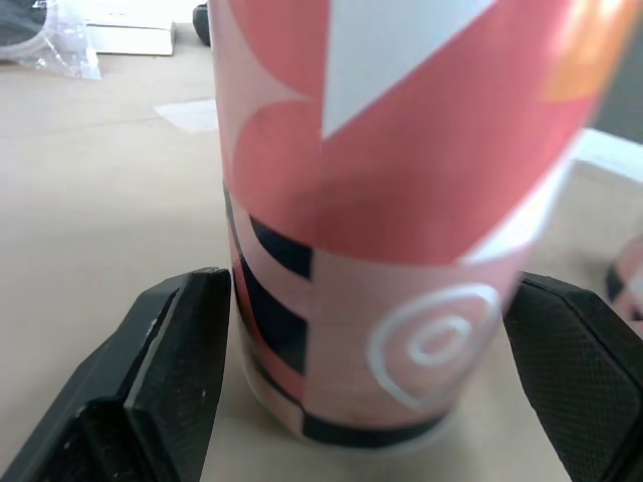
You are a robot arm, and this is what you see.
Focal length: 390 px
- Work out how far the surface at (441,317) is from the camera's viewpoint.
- Approximately 0.064 metres.
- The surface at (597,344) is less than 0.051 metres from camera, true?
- no
